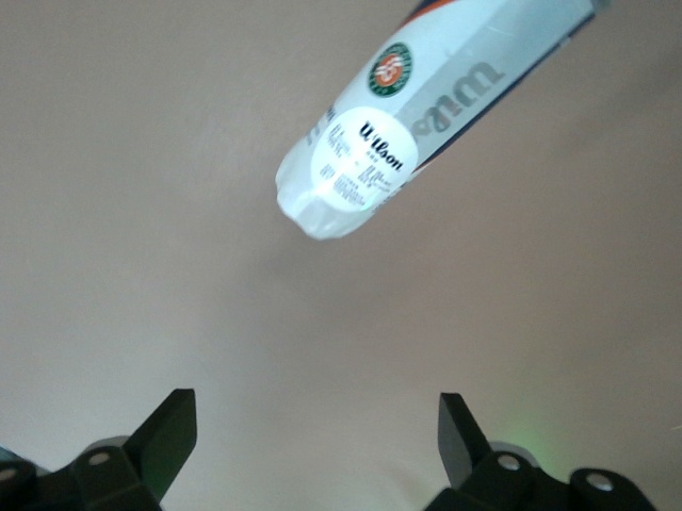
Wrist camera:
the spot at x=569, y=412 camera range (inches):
17.3
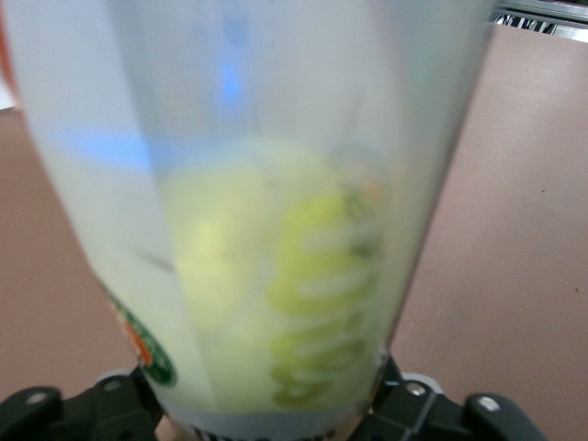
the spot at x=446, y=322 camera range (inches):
8.8
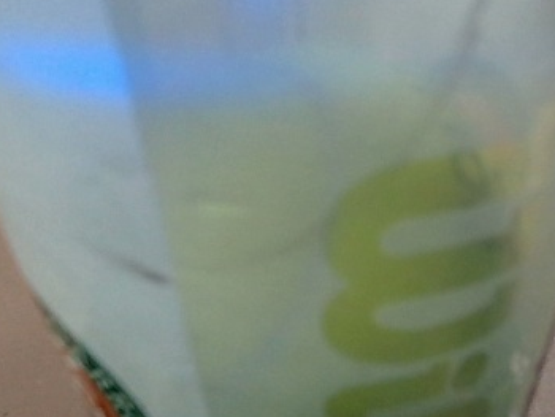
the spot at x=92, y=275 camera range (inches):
2.3
